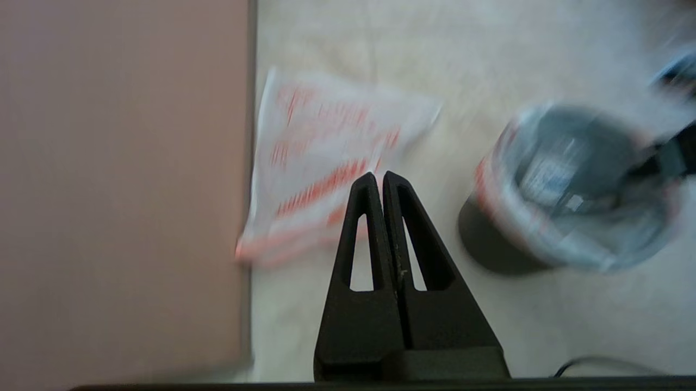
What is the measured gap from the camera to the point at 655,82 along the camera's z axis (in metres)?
0.961

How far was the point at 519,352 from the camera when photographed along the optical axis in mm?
679

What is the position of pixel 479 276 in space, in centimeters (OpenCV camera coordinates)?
(26.8, 15.9, 73.2)

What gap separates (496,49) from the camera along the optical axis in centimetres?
98.6

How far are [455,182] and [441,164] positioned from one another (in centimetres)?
5.4

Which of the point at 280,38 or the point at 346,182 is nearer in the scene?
the point at 346,182

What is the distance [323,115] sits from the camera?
682mm

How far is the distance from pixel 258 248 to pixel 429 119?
1.644 ft

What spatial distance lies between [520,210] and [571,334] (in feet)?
1.298

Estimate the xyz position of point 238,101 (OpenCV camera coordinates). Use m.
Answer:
(-0.223, -0.196, 0.720)

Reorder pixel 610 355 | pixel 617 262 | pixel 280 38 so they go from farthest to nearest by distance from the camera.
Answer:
pixel 280 38, pixel 610 355, pixel 617 262

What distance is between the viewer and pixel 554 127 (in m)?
0.557

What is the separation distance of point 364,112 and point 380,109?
5.2 centimetres

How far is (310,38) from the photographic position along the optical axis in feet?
3.161

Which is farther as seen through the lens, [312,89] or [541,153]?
[312,89]

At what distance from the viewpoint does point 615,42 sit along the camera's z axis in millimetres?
1020

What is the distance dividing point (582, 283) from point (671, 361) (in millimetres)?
198

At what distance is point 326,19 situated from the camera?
989 millimetres

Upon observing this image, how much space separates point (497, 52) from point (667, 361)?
0.799 meters

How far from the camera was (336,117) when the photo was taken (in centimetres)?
70.3

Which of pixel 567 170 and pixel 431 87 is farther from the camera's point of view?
pixel 431 87

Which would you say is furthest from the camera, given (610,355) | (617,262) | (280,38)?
(280,38)

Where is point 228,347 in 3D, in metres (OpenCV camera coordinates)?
(-0.185, 0.228, 0.546)
